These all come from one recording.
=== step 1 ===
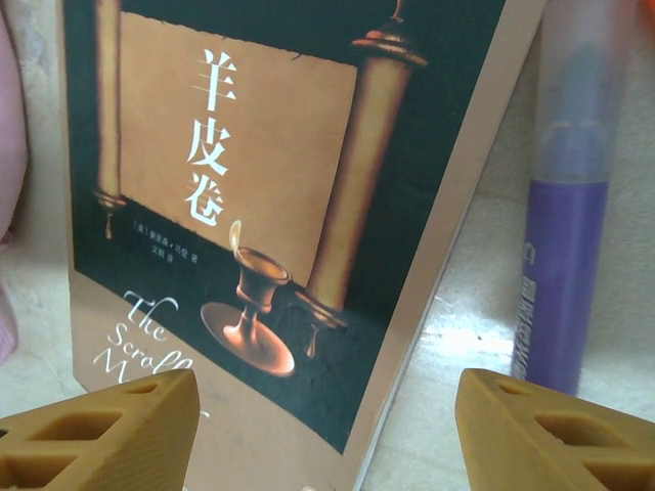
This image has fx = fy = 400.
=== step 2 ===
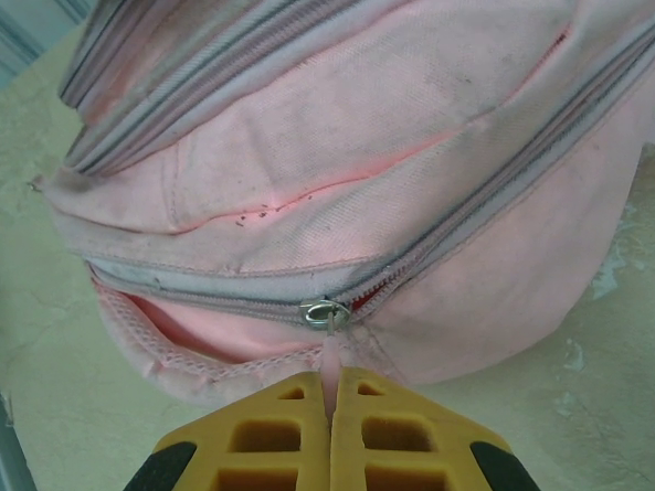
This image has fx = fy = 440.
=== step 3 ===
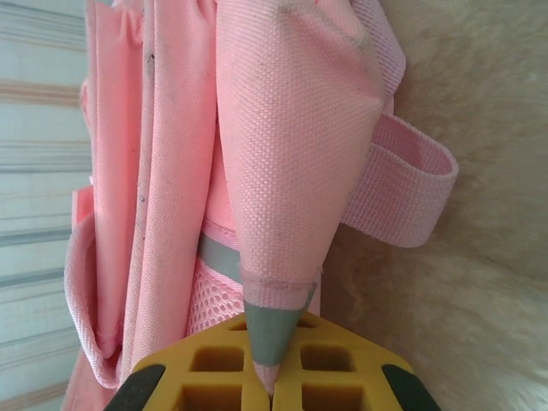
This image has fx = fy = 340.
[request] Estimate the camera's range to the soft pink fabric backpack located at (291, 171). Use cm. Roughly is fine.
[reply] ~6 cm
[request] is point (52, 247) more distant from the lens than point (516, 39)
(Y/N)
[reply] Y
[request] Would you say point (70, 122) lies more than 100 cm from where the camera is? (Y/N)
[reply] N
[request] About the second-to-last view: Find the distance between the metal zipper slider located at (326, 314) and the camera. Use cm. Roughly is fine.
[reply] ~11 cm
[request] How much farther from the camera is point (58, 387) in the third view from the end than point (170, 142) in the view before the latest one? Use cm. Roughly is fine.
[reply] 9 cm
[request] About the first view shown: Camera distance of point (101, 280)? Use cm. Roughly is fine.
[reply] ~16 cm
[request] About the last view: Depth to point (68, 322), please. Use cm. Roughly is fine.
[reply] ~59 cm
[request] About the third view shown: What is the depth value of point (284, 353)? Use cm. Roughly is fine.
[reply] ~7 cm
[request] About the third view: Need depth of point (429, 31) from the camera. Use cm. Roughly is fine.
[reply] ~11 cm
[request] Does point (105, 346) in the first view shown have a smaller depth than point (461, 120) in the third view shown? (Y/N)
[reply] N
